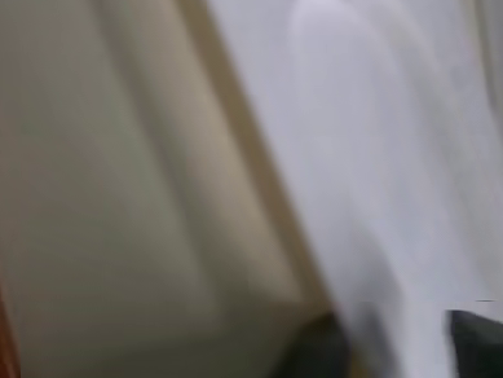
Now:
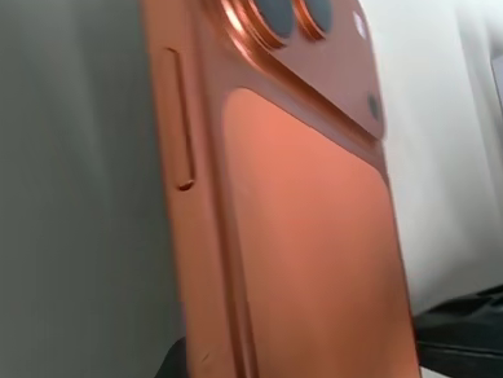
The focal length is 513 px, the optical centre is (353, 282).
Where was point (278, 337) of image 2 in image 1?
moved
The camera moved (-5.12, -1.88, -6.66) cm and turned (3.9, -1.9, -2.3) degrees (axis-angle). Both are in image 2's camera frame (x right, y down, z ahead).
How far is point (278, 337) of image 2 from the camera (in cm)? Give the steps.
In image 1: it moved, so can't triangulate
Depth by eye ≈ 7.5 cm
